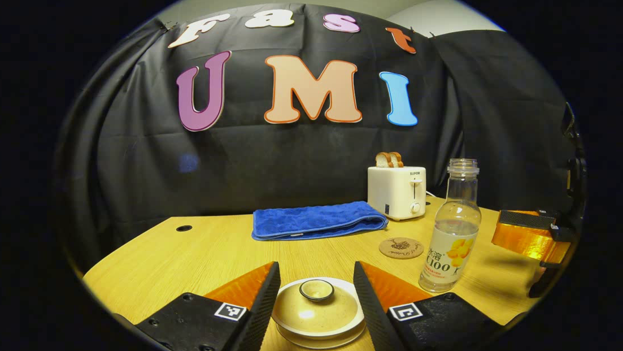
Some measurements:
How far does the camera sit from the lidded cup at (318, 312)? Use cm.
Approx. 9.3 cm
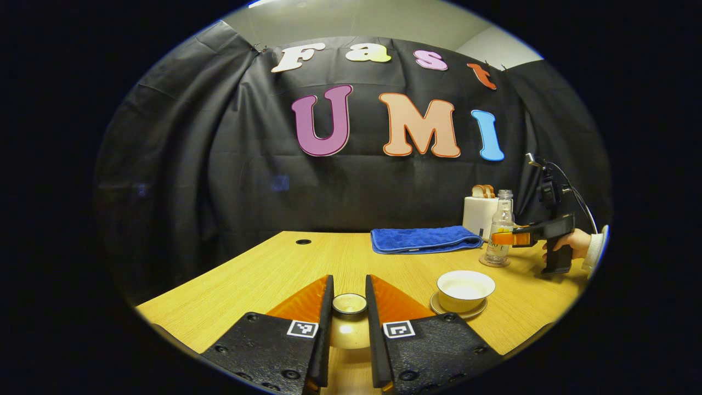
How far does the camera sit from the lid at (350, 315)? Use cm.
Approx. 9.7 cm
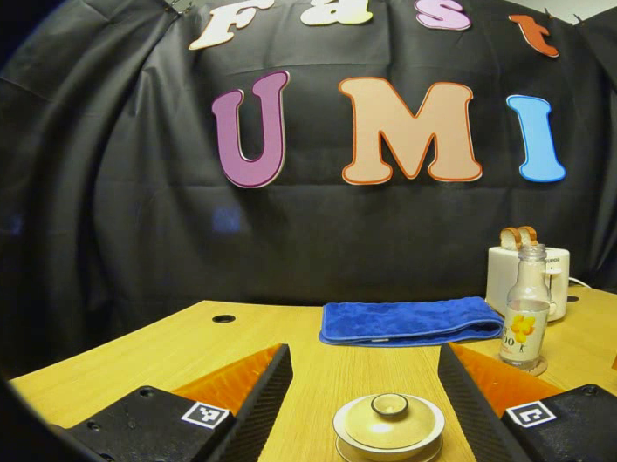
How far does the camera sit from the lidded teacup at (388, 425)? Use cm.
Approx. 15.7 cm
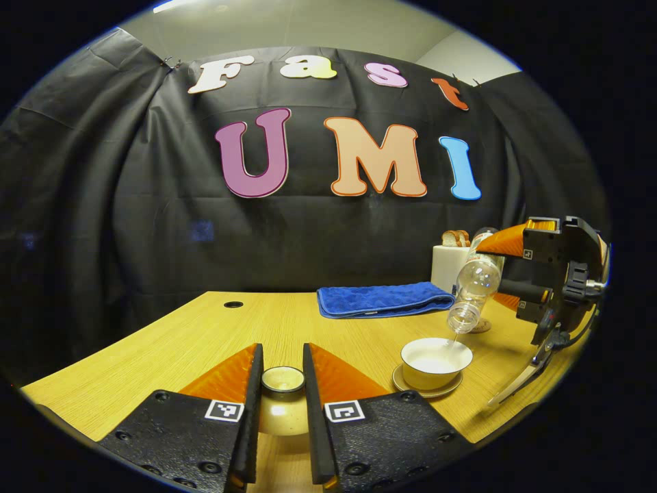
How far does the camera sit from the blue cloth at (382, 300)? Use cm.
Approx. 52.6 cm
